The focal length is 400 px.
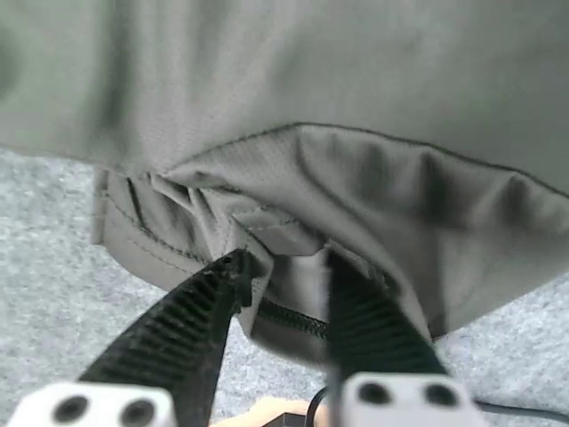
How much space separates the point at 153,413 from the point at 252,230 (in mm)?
63

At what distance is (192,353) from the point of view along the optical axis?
0.09 meters

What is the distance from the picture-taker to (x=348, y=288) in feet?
0.36

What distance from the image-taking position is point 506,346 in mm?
159

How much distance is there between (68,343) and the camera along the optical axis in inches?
6.44

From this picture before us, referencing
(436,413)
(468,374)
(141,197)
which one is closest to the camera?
(436,413)

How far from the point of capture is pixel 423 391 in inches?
2.98

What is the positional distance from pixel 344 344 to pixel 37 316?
0.415ft

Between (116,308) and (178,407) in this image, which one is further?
(116,308)

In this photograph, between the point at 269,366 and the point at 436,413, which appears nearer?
the point at 436,413

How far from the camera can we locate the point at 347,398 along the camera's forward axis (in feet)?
0.24

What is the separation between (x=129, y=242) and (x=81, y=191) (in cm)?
2.2

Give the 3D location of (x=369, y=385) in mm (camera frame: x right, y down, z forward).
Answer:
(17, 34, 77)

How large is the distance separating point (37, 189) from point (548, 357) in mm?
199

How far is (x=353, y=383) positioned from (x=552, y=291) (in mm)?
107

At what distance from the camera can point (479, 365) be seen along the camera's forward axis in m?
0.17

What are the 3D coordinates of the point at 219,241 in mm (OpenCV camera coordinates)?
(-19, 11, 130)

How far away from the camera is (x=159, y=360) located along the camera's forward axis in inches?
3.42

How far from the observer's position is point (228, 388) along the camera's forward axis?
0.578 feet

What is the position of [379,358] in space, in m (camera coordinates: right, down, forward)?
(0.021, 0.032, 0.086)

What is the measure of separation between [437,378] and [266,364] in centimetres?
10.1

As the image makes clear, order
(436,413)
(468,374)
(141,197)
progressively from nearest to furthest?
(436,413) → (141,197) → (468,374)

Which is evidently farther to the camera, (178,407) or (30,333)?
(30,333)
